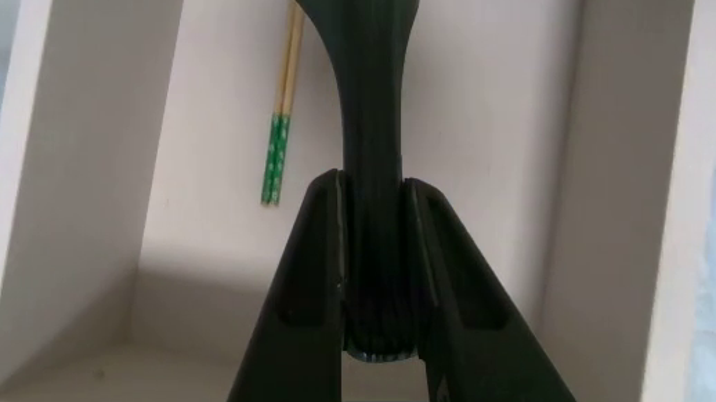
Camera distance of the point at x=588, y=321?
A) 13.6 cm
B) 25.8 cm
B
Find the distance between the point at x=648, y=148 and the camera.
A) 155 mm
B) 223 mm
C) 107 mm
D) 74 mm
B
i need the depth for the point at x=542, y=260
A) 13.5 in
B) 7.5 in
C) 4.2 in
A
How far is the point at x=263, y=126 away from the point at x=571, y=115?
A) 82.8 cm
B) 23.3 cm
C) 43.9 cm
B
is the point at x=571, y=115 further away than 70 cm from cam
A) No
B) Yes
A
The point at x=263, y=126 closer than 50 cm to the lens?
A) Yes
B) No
A
